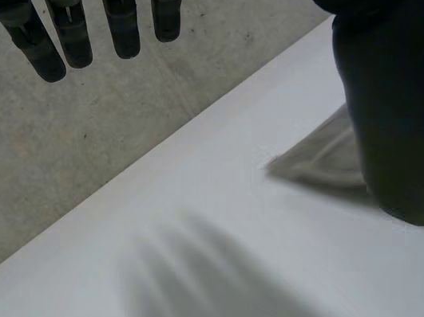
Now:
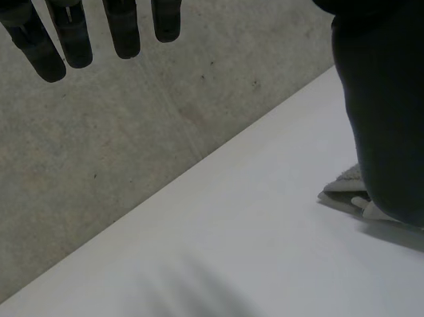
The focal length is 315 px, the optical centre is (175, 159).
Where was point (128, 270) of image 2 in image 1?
[121, 222]
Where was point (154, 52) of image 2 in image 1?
[141, 4]
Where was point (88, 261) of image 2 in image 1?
[81, 220]
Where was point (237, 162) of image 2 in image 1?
[230, 115]
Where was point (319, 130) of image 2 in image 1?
[315, 76]
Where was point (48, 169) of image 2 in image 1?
[35, 129]
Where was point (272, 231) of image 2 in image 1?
[268, 171]
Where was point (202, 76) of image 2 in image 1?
[192, 29]
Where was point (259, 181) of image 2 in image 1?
[253, 128]
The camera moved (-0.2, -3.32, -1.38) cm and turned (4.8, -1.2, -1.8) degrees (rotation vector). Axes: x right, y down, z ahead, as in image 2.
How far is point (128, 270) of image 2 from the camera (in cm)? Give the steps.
In image 1: (121, 222)
Lens distortion: small
With the camera's turn undone = (121, 222) rotated by (-4.8, 1.2, 1.8) degrees = (124, 248)
Shift in y = 248 - 270 = -22 px
Pixels from centre = 248 - 159 = 89 px
Depth = (focal length * move down - pixels from centre * move ahead) / shift = (315 * (-3.32) - 89 * (-1.38)) / (-22) = (-1045.8 - (-122.82)) / (-22) = -922.98 / (-22) = 42.0 cm
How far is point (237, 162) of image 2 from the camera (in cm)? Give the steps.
In image 1: (230, 115)
Lens distortion: small
With the camera's turn undone = (230, 115) rotated by (-4.8, 1.2, 1.8) degrees = (237, 143)
Shift in y = 143 - 162 = -19 px
Pixels from centre = 143 - 159 = -16 px
Depth = (focal length * move down - pixels from centre * move ahead) / shift = (315 * (-3.32) - (-16) * (-1.38)) / (-19) = (-1045.8 - 22.08) / (-19) = -1067.88 / (-19) = 56.2 cm
